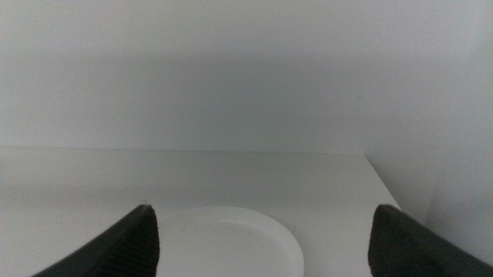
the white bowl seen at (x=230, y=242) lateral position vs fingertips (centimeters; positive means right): -2.5
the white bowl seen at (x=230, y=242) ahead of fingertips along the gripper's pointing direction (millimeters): 252
